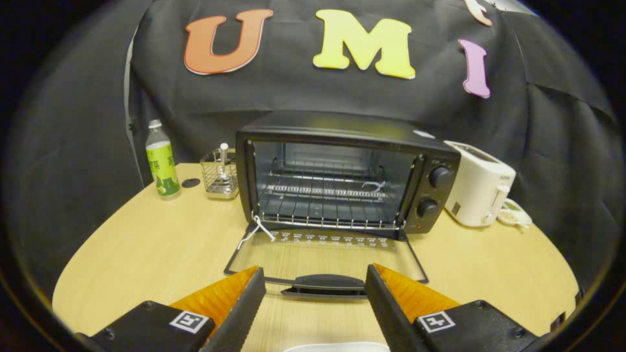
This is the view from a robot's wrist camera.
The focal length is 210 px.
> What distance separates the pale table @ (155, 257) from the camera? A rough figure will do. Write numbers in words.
twenty-five centimetres
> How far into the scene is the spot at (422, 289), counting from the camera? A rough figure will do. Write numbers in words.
nine centimetres
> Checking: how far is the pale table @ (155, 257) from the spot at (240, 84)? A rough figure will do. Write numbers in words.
fifty-seven centimetres
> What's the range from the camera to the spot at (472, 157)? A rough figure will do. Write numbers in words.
thirty-five centimetres
